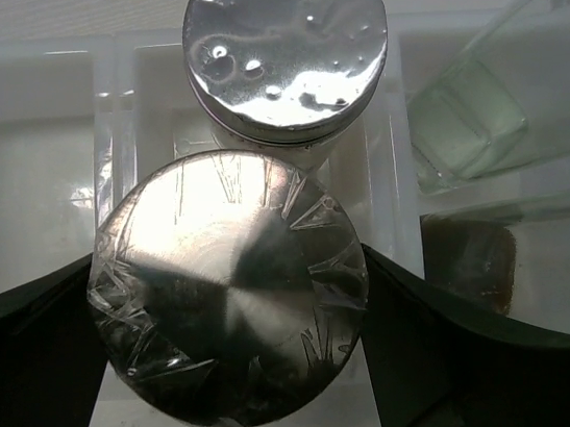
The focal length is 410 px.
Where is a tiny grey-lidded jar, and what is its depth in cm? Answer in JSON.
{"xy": [285, 28], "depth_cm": 11.0}
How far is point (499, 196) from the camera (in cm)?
25.8
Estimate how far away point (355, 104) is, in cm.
11.0
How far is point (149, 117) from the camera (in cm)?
19.5
